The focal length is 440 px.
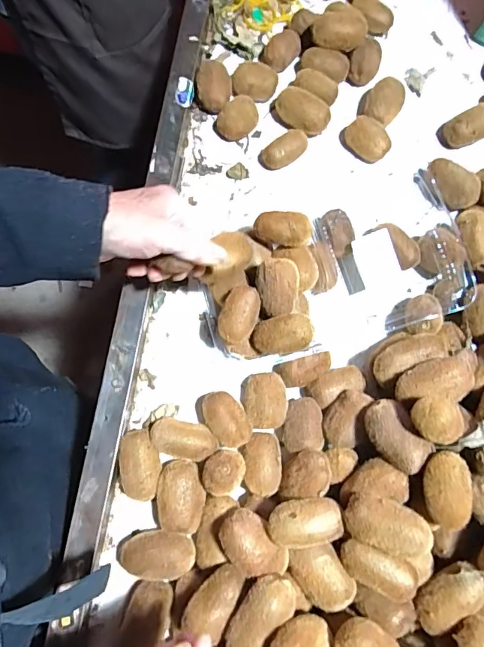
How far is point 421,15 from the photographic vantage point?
69.4 cm

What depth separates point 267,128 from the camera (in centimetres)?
59.7

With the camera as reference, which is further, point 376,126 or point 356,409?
point 376,126

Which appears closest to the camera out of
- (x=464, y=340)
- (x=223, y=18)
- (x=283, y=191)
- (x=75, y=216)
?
(x=75, y=216)

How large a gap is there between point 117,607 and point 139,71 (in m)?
0.69

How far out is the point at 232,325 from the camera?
1.424 feet

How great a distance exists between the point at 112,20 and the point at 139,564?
0.64m

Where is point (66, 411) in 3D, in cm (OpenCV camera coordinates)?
(-21.1, 10.6, 52.9)

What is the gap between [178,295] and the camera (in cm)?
51.0

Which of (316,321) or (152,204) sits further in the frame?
(316,321)

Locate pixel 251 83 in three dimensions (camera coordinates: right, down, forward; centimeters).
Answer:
(1.1, -30.1, 57.2)

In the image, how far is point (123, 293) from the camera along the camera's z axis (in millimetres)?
470

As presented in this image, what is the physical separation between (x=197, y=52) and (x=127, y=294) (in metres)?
0.35

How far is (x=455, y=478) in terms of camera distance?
0.36 meters

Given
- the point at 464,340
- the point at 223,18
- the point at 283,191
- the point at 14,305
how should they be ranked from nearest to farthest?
the point at 464,340
the point at 283,191
the point at 223,18
the point at 14,305

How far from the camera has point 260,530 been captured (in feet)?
1.28

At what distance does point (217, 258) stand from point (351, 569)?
29.4 centimetres

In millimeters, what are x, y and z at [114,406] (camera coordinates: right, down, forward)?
(-129, 85, 448)

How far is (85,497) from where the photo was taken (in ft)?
1.38

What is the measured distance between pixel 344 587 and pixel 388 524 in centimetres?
7.4

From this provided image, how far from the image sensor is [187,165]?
22.17 inches

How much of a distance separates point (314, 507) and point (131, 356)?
232mm

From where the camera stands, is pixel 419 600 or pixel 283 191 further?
pixel 283 191
